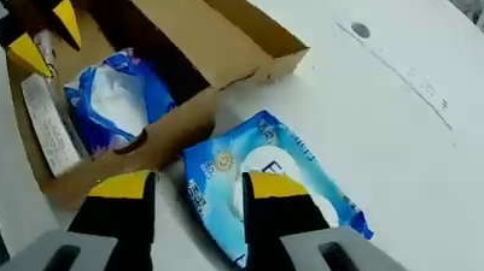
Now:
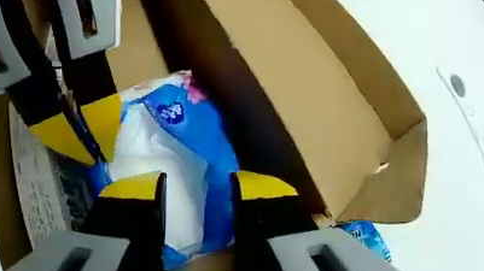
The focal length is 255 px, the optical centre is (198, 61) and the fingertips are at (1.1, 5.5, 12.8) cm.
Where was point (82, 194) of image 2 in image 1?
[76, 132]
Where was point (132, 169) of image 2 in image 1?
[104, 108]
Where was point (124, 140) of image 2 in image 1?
[98, 87]
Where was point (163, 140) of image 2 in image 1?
[120, 84]
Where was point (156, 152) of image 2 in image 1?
[117, 93]
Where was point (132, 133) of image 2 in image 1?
[101, 82]
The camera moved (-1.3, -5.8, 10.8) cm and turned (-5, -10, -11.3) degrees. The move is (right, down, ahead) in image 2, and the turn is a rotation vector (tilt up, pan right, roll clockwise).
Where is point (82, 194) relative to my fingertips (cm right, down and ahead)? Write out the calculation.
In image 1: (76, 132)
Lens distortion: too large to triangulate
Depth by eye ~ 13.5 cm
Right of the camera ~ -7.4 cm
Down from the camera ~ 8.5 cm
Offset = (right, down, depth) - fingertips = (-7.4, 8.5, 13.5) - (1.1, 5.5, 12.8) = (-8.5, 3.0, 0.7) cm
If I closed now, would that point be between the fingertips? no
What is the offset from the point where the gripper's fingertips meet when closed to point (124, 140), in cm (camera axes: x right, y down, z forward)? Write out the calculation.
In image 1: (98, 87)
Lens distortion: small
Without the rotation = (98, 87) rotated by (5, 10, 11.3) degrees = (146, 49)
Disparity in y = 49 - 140 = -91 px
Pixels from centre = 49 - 61 = -12 px
Depth = (focal length * move down - pixels from centre * move ahead) / disparity = (255 * (-5.8) - (-12) * 10.8) / (-91) = (-1479 - (-129.6)) / (-91) = -1349.4 / (-91) = 14.8 cm
Right of the camera ~ -4.5 cm
Down from the camera ~ 4.9 cm
Offset = (right, down, depth) - fingertips = (-4.5, 4.9, 14.8) - (1.1, 5.5, 12.8) = (-5.6, -0.6, 2.0) cm
If I closed now, would that point be between the fingertips? no
